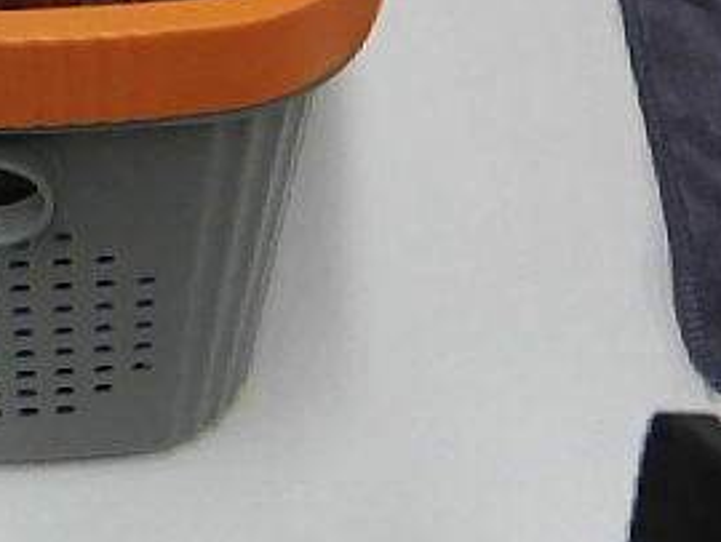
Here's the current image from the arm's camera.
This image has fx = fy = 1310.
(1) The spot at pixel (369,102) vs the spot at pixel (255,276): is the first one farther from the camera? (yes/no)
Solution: Yes
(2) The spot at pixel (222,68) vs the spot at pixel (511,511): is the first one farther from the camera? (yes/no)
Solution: No
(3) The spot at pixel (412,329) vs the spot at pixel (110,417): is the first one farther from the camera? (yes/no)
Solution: Yes
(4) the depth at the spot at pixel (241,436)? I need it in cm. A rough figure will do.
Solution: Around 42cm
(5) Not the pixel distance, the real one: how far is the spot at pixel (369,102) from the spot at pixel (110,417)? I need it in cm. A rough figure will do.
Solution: Around 19cm
